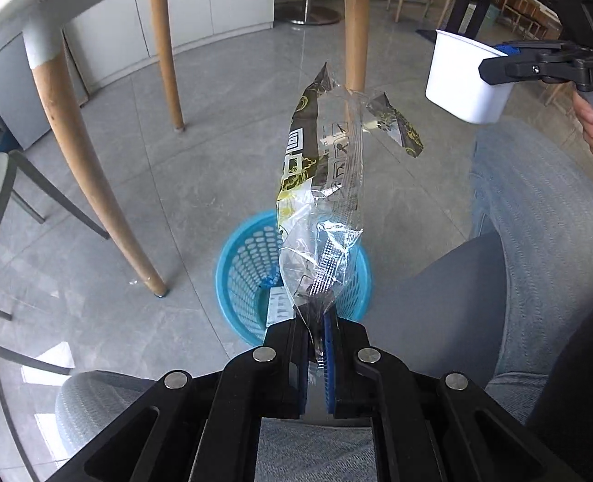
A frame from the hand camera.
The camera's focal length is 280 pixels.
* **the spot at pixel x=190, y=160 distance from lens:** 90.5 centimeters
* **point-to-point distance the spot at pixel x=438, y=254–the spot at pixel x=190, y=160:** 86.8 centimeters
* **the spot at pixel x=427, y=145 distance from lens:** 98.1 centimeters
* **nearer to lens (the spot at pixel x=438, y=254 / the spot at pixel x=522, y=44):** the spot at pixel x=522, y=44
